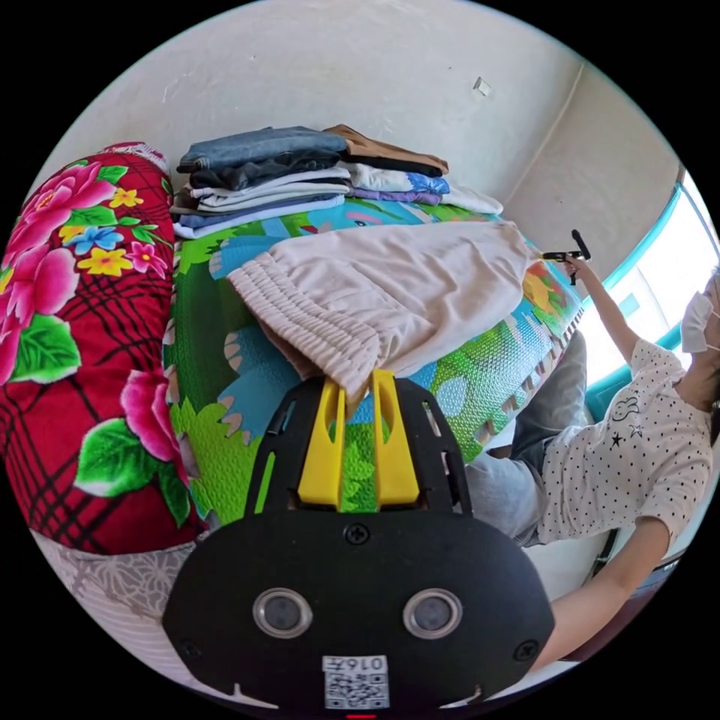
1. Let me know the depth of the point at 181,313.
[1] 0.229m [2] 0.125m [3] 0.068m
1
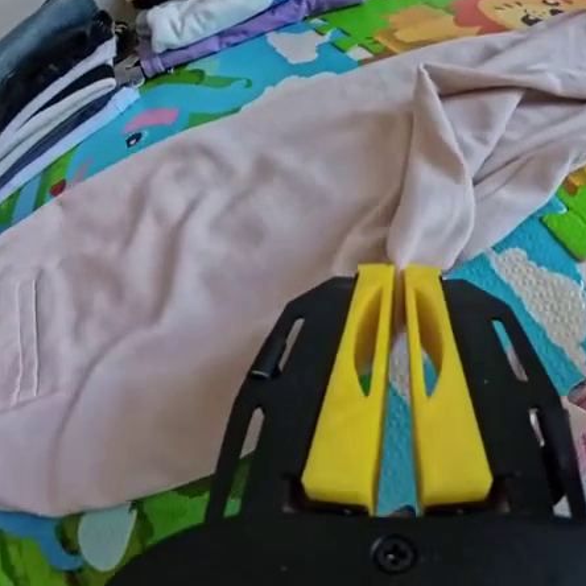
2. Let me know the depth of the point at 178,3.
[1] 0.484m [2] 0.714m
1
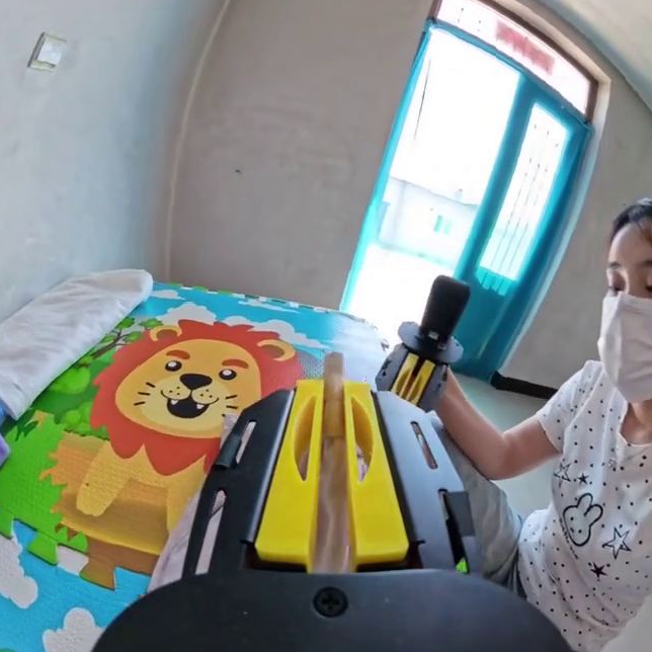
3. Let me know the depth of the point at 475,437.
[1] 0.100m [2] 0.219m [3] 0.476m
3
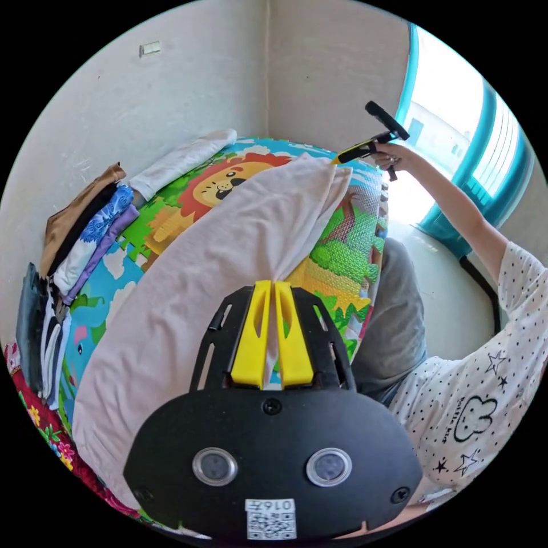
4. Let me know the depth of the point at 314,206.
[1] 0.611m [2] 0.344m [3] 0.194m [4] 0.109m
2
